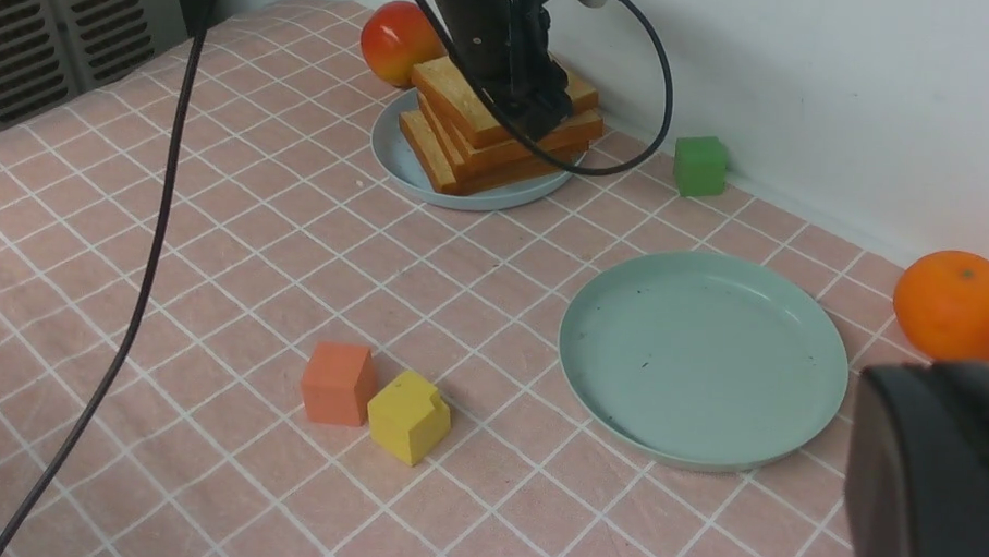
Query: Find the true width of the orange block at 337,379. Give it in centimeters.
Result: 4.7
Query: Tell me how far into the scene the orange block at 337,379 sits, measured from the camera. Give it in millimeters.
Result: 609
